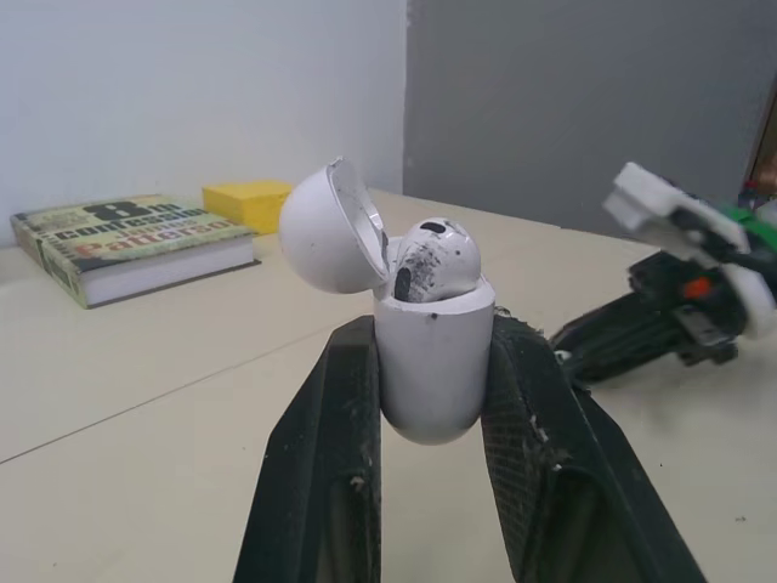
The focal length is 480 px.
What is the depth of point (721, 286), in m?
0.217
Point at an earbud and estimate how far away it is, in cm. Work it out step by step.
Location: (438, 255)
Endpoints: (397, 259), (480, 259)
Size in pixels = 480 - 397 = 83 px
Real size: about 1.4 cm
Depth = focal length * real size / size in pixels = 480 * 1.4 / 83 = 8.1 cm
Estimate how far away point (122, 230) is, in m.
0.439
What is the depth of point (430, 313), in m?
0.072
